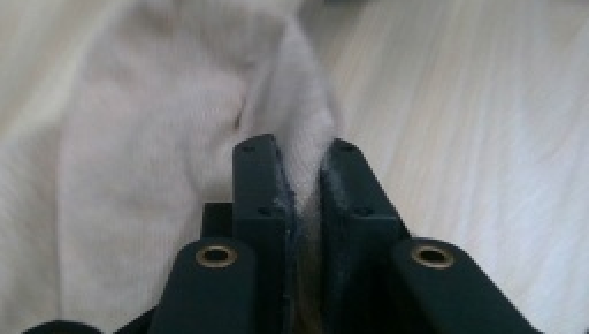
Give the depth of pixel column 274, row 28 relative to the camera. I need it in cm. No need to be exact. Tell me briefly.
The distance from the camera to pixel column 274, row 28 is 12 centimeters.
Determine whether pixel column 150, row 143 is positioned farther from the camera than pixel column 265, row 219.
yes
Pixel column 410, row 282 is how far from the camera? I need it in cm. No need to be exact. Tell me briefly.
The range from the camera to pixel column 410, row 282 is 7 centimeters.
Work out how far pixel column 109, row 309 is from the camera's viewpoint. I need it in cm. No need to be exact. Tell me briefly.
The camera is separated from pixel column 109, row 309 by 10 centimeters.
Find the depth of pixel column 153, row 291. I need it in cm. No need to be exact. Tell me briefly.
The distance between the lens and pixel column 153, row 291 is 10 centimeters.
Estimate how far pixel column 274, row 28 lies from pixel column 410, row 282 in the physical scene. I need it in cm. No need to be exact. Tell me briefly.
As the crow flies, pixel column 410, row 282 to pixel column 274, row 28 is 8 centimeters.
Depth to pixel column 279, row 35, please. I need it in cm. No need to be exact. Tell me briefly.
Along the camera's viewing axis, pixel column 279, row 35 is 12 centimeters out.
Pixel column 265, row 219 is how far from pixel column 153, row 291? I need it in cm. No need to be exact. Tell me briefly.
Straight-line distance, pixel column 153, row 291 to pixel column 265, row 219: 4 centimeters.
